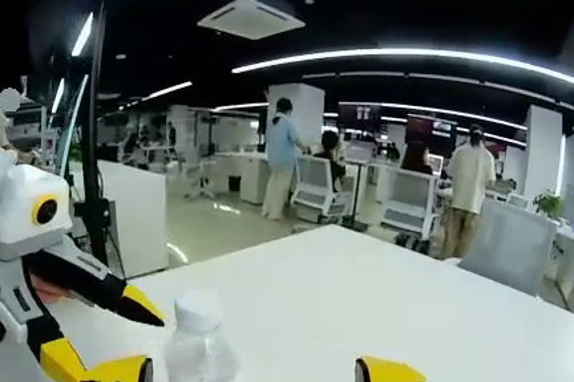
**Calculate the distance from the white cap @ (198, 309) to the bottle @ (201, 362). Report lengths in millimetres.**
42 mm

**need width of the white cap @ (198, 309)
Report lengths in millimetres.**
31 mm

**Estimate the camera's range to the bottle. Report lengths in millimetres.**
183 mm

